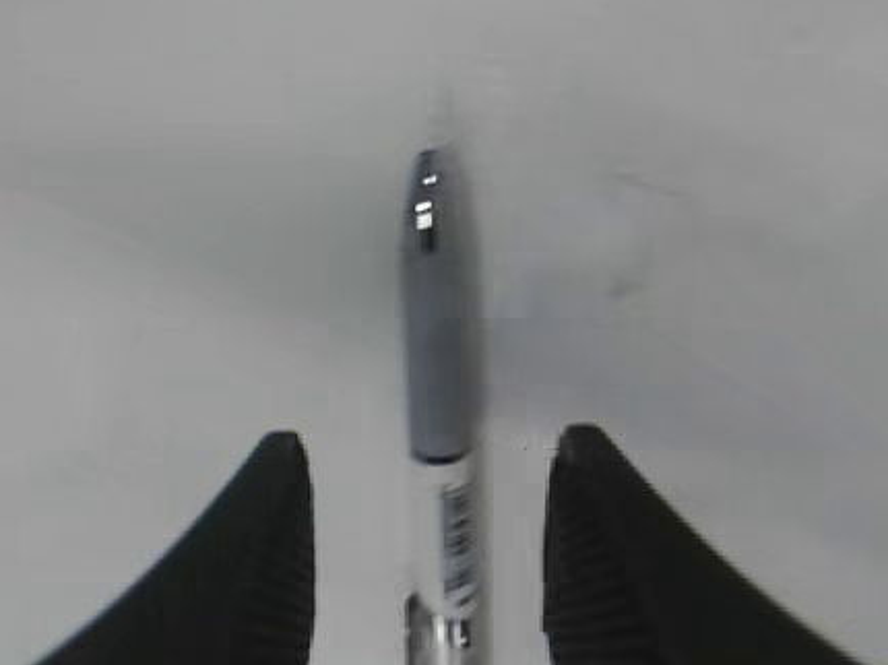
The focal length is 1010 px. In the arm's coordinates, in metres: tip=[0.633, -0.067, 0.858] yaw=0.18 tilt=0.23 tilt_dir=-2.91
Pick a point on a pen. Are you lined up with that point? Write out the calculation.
Pen: pixel (440, 469)
Spot straight below the gripper: (501, 227)
Offset right in the picture: about -0.007 m
Offset up in the picture: about -0.044 m
Picture right, in the arm's axes = (cos(yaw), sin(yaw)) = (cos(0.18), sin(0.18)) = (0.984, 0.179)
Picture up, in the arm's axes = (-sin(yaw), cos(yaw)) = (-0.179, 0.984)
Move = offset right * picture right + offset up * picture up = -0.007 * (0.984, 0.179) + (-0.044) * (-0.179, 0.984) = (0.001, -0.045) m
Target = tip + move = (0.633, -0.067) + (0.001, -0.045) = (0.634, -0.112) m
Length of the move = sqrt(0.001^2 + (-0.045)^2) = 0.045 m
Lined up (within 0.02 m)? 0.045 >= 0.02, so no
